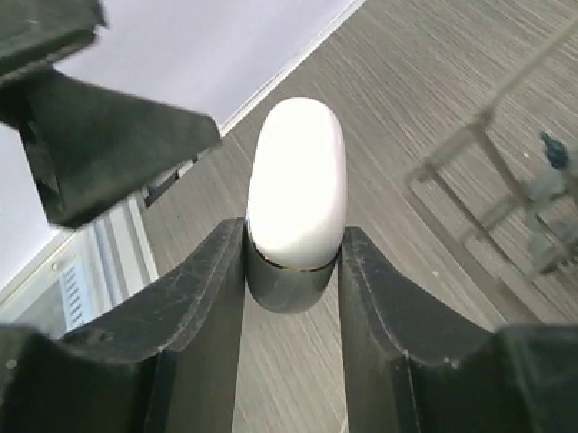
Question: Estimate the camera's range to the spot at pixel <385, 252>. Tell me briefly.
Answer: In camera coordinates, the spot at pixel <385, 252> has a depth of 41.2cm.

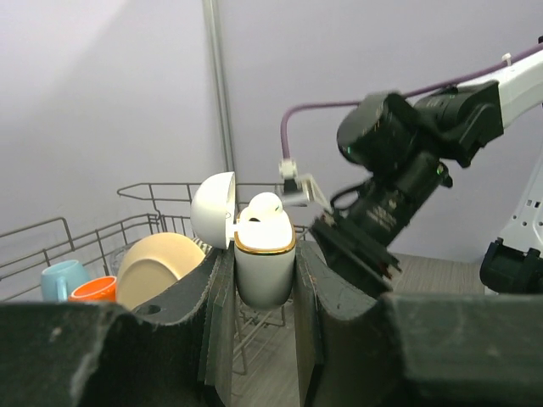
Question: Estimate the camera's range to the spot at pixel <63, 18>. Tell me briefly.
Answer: In camera coordinates, the spot at pixel <63, 18> has a depth of 64.5cm.

